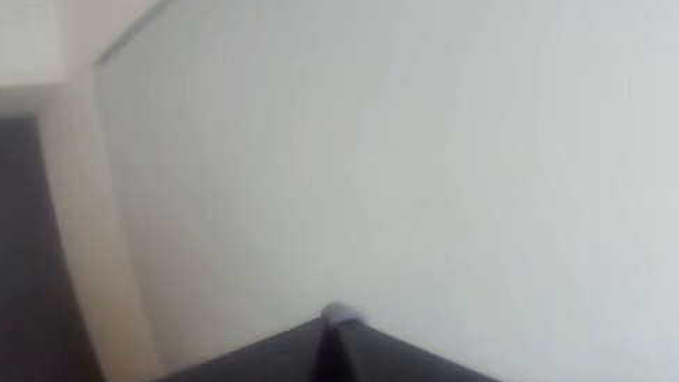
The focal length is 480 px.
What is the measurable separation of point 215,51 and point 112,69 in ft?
1.551

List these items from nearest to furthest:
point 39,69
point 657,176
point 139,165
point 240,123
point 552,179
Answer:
point 657,176 → point 552,179 → point 240,123 → point 139,165 → point 39,69

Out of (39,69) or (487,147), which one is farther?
(39,69)

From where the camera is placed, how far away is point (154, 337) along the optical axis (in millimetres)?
1347

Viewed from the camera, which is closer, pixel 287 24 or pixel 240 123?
pixel 287 24

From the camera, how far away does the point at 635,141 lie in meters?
0.563

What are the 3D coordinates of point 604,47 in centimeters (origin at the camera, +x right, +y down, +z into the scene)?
(36.6, -20.0, 56.4)

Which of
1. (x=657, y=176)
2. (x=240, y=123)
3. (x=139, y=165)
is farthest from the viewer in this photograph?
(x=139, y=165)

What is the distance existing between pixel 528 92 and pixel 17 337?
183.3cm

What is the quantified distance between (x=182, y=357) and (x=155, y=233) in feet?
1.235

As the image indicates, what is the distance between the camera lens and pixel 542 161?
645mm

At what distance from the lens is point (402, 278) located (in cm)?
81.0

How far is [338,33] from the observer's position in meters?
0.804

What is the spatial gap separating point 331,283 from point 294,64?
16.55 inches

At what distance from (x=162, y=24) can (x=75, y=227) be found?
91.2 centimetres

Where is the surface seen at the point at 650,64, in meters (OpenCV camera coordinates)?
(0.422, -0.175, 0.530)

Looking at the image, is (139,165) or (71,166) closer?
(139,165)

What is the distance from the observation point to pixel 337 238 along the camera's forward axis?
2.869 feet

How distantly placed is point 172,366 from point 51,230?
2.695ft

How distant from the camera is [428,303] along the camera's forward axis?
0.787 metres

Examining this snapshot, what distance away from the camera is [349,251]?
2.832ft

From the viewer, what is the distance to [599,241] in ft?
2.007

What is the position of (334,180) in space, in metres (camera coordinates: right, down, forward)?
(-0.009, -0.019, 0.859)
